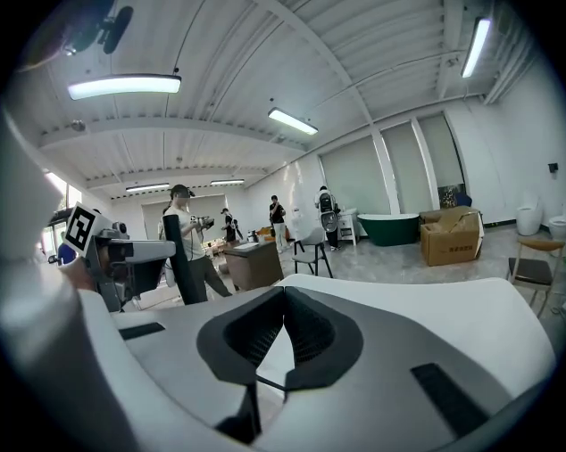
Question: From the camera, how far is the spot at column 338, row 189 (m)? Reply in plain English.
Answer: 3.64m, roughly.

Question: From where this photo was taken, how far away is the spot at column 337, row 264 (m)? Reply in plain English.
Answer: 2.37m from the camera.

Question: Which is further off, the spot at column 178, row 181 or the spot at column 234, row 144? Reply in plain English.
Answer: The spot at column 178, row 181 lies farther out.

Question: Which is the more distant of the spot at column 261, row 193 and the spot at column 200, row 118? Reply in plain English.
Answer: My answer is the spot at column 261, row 193.

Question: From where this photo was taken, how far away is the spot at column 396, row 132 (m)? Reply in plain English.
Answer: 2.20m or so.

